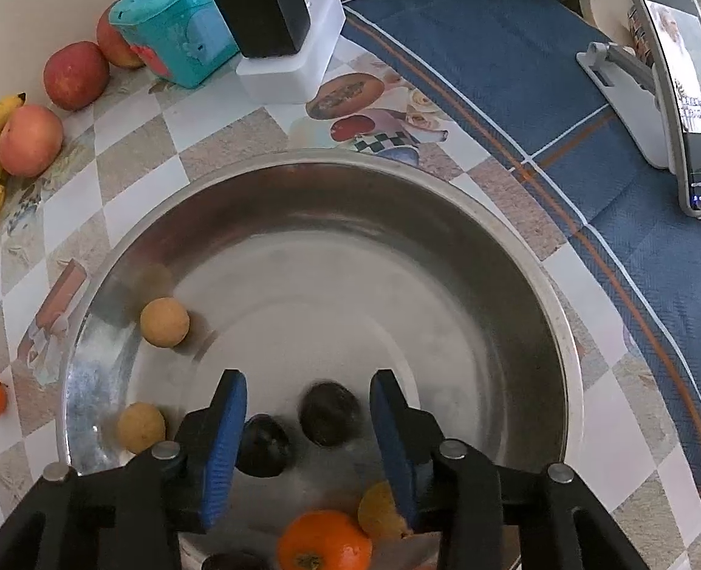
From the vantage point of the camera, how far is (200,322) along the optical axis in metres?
0.177

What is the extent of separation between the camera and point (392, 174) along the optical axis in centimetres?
15.3

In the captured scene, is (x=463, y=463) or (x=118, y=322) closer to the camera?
(x=463, y=463)

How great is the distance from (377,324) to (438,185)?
0.066m

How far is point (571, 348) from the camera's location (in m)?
0.117

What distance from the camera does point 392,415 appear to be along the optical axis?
0.091 m

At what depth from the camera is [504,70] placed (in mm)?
208

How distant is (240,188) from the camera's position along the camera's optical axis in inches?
6.65

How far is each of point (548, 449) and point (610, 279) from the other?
0.093 m

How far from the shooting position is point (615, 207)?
0.544 feet

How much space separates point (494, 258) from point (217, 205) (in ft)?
0.424

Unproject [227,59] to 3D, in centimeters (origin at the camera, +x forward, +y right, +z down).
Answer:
(24.9, -9.4, -18.4)

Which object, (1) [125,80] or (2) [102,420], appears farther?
(1) [125,80]

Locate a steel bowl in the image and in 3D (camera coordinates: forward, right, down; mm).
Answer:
(368, 287), at (171, 8, 1)

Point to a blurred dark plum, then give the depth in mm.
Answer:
[330,415], 138 mm

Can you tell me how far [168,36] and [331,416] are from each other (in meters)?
0.261

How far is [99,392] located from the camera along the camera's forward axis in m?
0.156

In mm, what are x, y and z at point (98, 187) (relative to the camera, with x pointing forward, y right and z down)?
(224, -186, -74)

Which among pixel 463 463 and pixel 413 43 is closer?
pixel 463 463

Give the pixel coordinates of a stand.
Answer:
[634, 110]
